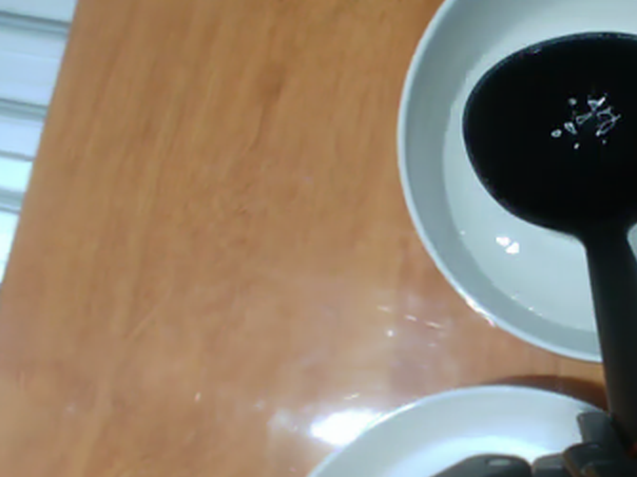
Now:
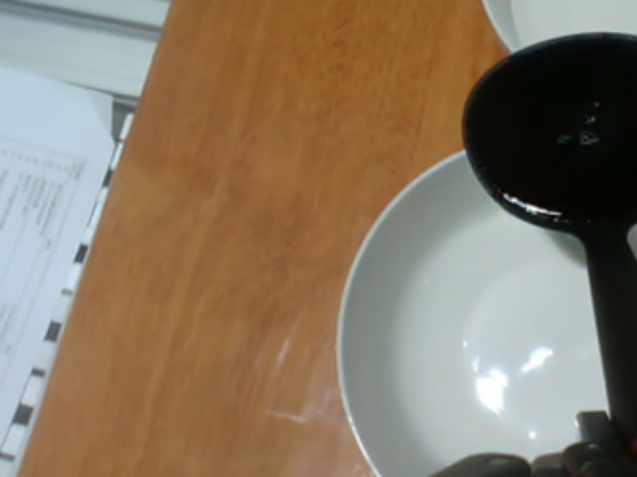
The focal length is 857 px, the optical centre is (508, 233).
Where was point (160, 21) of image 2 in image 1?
[22, 187]
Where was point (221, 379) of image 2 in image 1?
out of view
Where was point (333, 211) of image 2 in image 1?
[242, 424]
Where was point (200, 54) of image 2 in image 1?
[72, 228]
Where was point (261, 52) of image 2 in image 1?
[147, 224]
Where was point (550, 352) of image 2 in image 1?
out of view
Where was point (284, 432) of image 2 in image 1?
out of view
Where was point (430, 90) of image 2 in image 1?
[353, 268]
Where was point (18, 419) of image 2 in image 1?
out of view
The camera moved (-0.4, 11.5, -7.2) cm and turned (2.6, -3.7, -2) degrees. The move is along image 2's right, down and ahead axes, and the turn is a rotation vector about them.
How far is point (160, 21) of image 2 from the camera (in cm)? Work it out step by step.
In image 1: (22, 187)
Lens distortion: small
With the camera's turn undone = (22, 187) rotated by (-2.6, 3.7, 2) degrees = (95, 211)
Disparity in y = 211 - 21 = 190 px
Pixels from centre = 211 - 233 = -22 px
Depth = (focal length × move down - pixels from centre × move ahead) / disparity = (857 × 11.5 - (-22) × (-7.2)) / 190 = (9855.5 - 158.4) / 190 = 9697.1 / 190 = 51.0 cm
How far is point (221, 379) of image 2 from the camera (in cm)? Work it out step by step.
In image 1: out of view, so can't triangulate
Depth ≈ 45.9 cm
